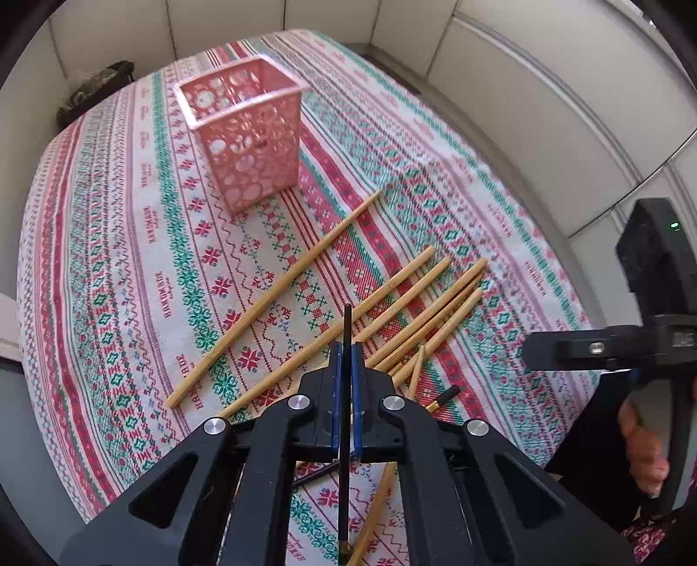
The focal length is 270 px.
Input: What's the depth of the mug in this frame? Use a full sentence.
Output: I can't tell, because I don't see any mug.
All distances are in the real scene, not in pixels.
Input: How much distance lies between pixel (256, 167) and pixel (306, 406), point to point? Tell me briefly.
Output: Straight-line distance, pixel (256, 167) to pixel (306, 406): 18.3 cm.
